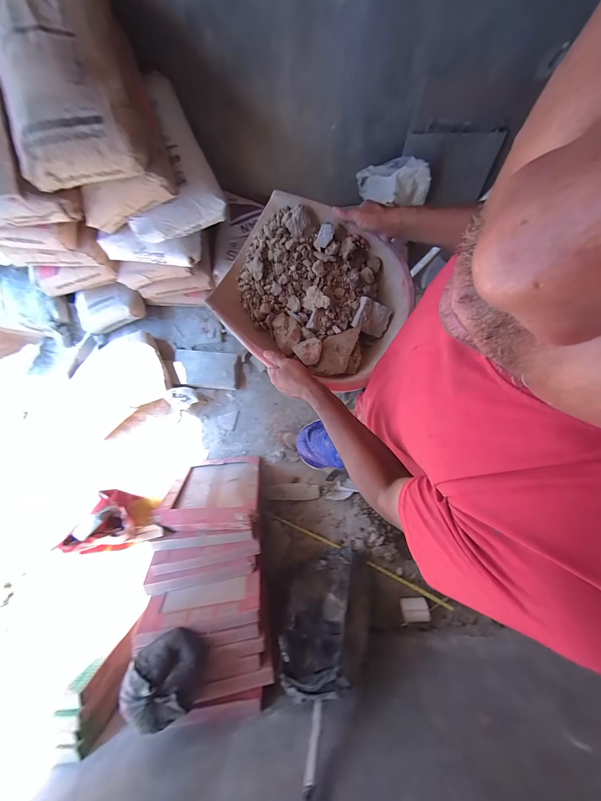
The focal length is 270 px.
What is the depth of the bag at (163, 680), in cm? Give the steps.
Endpoints: (187, 628), (139, 731)
Real span ≈ 34.4 cm
Apparent span = sqrt((187 - 139)^2 + (731 - 628)^2) = 114 px
Depth = focal length * real span / apparent span = 270 * 34.4 / 114 = 81.5 cm
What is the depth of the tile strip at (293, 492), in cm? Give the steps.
Endpoints: (266, 492), (320, 492)
Real span ≈ 28.8 cm
Apparent span = 320 - 266 = 54 px
Depth = focal length * real span / apparent span = 270 * 28.8 / 54 = 144.0 cm
